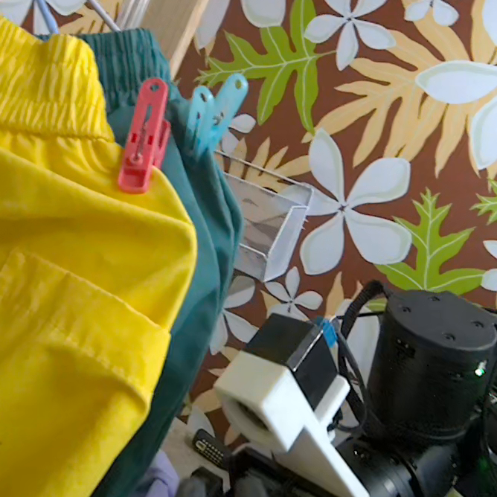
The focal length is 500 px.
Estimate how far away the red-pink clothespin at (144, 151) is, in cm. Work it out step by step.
Real size ≈ 5.5 cm
Edges: (134, 193), (162, 80)
Size in the image = √((162 − 134)² + (193 − 80)²) = 116 px
Depth = focal length × real size ÷ size in the image = 500 × 5.5 ÷ 116 = 23.7 cm
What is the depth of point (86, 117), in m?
0.228
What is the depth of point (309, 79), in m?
0.837
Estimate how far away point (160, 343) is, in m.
0.195
